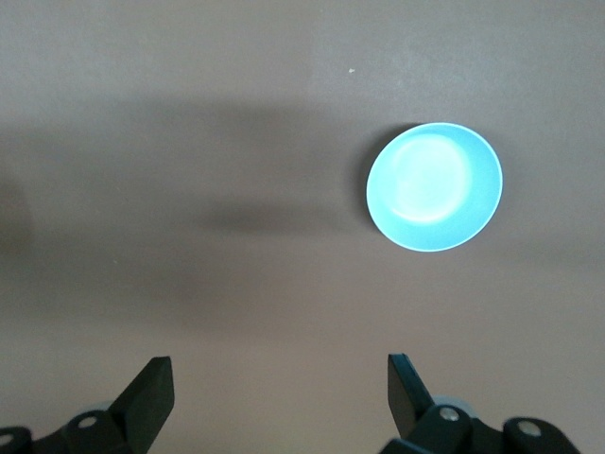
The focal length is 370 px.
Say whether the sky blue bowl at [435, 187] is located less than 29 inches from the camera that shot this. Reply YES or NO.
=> YES.
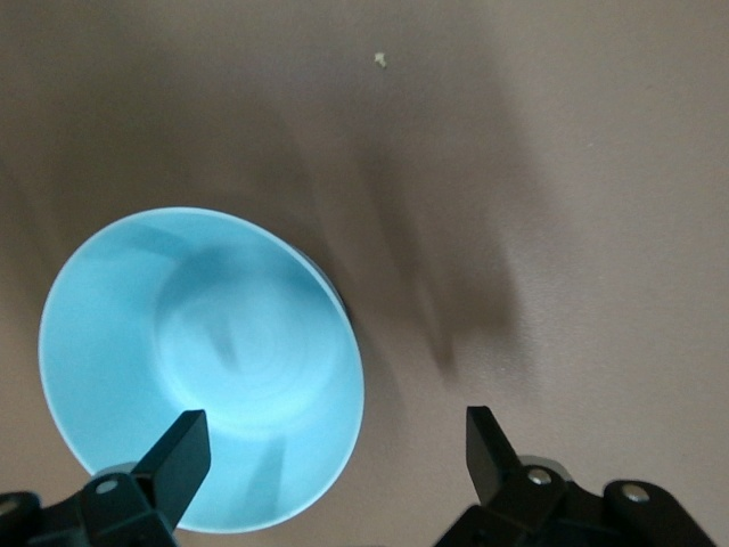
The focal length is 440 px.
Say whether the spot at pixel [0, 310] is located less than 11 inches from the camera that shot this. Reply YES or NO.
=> YES.
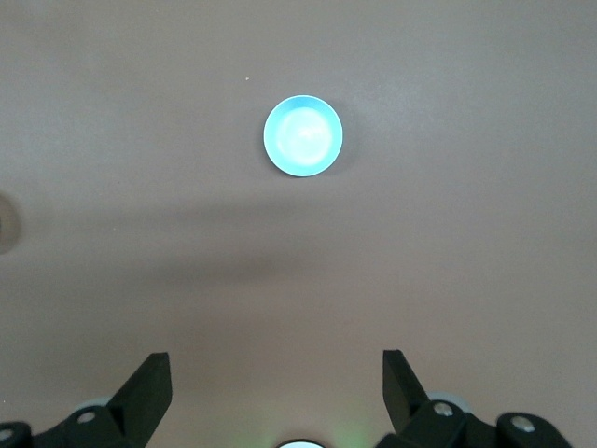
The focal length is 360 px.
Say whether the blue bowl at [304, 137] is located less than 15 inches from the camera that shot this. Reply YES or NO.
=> NO.
